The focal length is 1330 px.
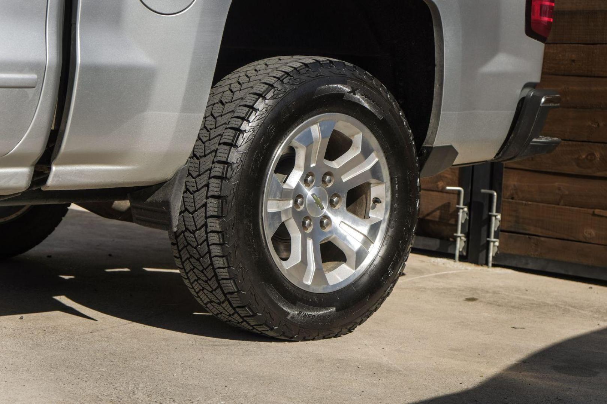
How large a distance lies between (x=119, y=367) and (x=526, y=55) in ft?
8.61

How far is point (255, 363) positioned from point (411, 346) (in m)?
0.81

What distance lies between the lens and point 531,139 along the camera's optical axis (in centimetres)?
622

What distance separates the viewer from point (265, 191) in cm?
475

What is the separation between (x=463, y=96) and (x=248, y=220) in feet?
4.69

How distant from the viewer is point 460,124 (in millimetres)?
5705

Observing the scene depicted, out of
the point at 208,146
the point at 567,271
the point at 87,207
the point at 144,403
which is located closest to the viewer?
the point at 144,403

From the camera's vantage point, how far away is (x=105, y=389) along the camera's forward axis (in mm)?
3960

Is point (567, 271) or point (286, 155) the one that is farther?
point (567, 271)

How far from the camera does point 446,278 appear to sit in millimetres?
7496

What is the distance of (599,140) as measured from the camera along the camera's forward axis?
7429 millimetres

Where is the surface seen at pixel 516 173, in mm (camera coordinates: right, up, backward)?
(1277, 174, -7980)

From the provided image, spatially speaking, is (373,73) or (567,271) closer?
(373,73)

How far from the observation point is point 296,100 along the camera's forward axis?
476 centimetres

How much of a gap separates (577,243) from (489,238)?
0.64m

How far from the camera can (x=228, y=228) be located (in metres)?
4.52

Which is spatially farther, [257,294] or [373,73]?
[373,73]

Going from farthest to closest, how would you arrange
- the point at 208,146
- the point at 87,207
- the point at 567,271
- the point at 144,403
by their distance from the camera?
1. the point at 567,271
2. the point at 87,207
3. the point at 208,146
4. the point at 144,403

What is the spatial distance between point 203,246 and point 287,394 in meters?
0.72

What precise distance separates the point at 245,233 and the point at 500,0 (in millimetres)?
1818

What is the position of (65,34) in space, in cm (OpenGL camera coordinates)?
(-71, 50, -396)

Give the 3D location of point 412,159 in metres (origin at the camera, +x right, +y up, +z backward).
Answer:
(0.45, 0.18, -5.51)

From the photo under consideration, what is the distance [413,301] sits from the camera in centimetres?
643
